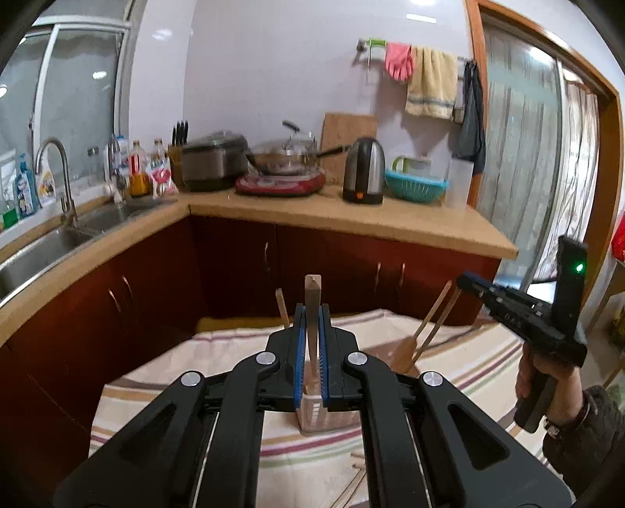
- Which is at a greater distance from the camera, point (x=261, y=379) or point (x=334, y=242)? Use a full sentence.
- Looking at point (x=261, y=379) and point (x=334, y=242), the one further back is point (x=334, y=242).
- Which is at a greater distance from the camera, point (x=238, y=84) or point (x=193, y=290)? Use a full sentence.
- Looking at point (x=238, y=84) and point (x=193, y=290), the one further back is point (x=238, y=84).
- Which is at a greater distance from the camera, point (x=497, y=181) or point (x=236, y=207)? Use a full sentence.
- Looking at point (x=497, y=181) and point (x=236, y=207), the one further back is point (x=497, y=181).
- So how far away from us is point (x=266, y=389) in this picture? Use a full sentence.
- Point (x=266, y=389) appears at a camera distance of 6.4 cm.
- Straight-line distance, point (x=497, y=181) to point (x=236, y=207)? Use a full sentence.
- The real-world distance between point (x=497, y=181) and point (x=236, y=207) is approximately 149.1 cm.
